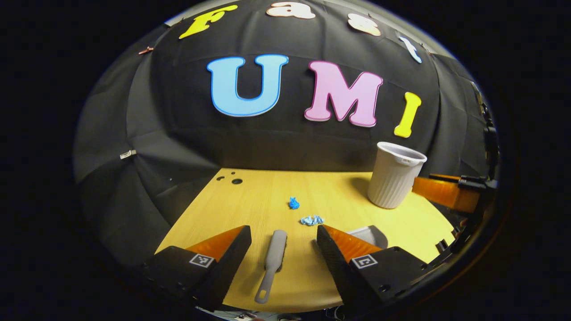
Checking: how far is the wooden desktop near (250, 201) from my camera right now? [inches] Answer in a sentence.
The distance from the camera to the wooden desktop near (250, 201) is 20.3 in.

how far away is the dustpan near (368, 234) from the camera in this shot
[inches] Answer in a sentence.
The estimated depth of the dustpan near (368, 234) from the camera is 13.6 in.

Depth of the bin near (394, 180) from the viewer? [inches] Answer in a sentence.
Along the camera's viewing axis, the bin near (394, 180) is 15.6 in out.

How much distance separates the camera from point (197, 227)? [inches] Answer in a sentence.
From where the picture was taken, point (197, 227) is about 13.8 in away.

I want to know how far the small grey broom near (272, 262) is from the camera. [inches] Answer in a sentence.
In camera coordinates, the small grey broom near (272, 262) has a depth of 9.5 in.

How much distance separates the camera from point (344, 251)? [inches] Answer in a sentence.
Measured from the camera, point (344, 251) is 3.6 in away.

In this image, is point (292, 193) over 12 in away from the camera?
yes

How far back from the lens is point (232, 267)? [inches] Answer in a sentence.
The picture puts point (232, 267) at a depth of 3.4 in.

